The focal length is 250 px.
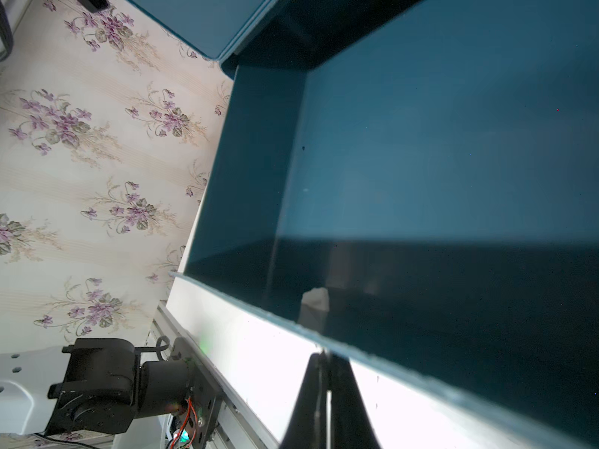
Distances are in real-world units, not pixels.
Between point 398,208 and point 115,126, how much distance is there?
695 mm

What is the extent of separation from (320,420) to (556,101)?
0.355 feet

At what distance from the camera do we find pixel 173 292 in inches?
23.06

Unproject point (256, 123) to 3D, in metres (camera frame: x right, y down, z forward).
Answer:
(-0.029, -0.066, 0.180)

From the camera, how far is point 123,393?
0.310 m

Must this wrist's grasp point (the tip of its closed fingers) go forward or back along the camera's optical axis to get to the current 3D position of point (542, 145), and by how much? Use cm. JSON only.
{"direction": "back", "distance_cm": 2.6}

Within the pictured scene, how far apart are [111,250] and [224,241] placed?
56.7cm

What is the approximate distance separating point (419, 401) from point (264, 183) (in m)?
0.168

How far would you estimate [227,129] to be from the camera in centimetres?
17.1

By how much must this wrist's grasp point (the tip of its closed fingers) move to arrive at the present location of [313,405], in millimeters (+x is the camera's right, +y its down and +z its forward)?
(-6, -5, -27)

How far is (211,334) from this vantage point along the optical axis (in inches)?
15.62

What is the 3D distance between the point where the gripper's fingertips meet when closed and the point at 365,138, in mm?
102

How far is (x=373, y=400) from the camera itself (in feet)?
0.575

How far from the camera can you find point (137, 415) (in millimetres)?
338

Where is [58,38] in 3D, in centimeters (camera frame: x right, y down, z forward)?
(-47.2, -34.3, 54.4)

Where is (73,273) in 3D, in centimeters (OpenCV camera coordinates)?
(-45.8, 9.3, 56.3)

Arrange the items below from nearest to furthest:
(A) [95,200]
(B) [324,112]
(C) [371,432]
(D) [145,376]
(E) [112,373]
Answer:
1. (C) [371,432]
2. (B) [324,112]
3. (E) [112,373]
4. (D) [145,376]
5. (A) [95,200]

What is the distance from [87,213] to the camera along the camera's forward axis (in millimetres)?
574

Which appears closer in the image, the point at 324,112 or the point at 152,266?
the point at 324,112

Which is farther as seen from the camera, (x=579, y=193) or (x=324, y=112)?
(x=324, y=112)

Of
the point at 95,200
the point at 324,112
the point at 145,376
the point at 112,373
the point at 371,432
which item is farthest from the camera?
the point at 95,200

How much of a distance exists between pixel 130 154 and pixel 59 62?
188mm

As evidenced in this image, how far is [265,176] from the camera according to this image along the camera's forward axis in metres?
0.184

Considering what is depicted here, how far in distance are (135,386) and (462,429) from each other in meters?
0.364

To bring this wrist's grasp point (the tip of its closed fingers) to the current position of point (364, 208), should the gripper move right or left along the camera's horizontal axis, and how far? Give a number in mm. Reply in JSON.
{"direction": "right", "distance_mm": 22}

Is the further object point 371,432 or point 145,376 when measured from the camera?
point 145,376

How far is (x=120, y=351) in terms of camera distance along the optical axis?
33.8cm
